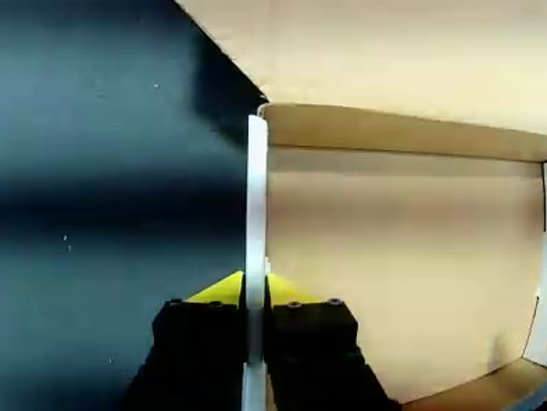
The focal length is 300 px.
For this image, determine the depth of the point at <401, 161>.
120 mm
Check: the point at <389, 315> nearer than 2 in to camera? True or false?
false
